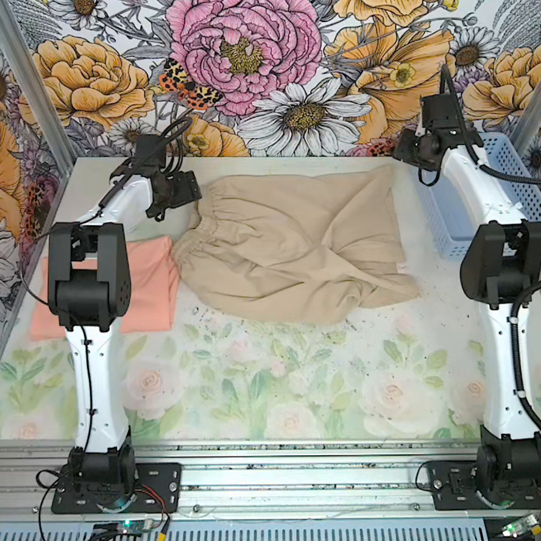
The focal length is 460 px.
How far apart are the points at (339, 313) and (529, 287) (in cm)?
36.2
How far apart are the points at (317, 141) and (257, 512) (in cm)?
83.4
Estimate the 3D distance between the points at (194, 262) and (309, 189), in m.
0.350
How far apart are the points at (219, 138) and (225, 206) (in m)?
0.226
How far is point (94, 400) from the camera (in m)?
0.629
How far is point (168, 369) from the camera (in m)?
0.883
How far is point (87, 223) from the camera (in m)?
0.617
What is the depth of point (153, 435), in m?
0.810
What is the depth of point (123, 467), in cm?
66.9
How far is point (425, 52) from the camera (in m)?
1.040
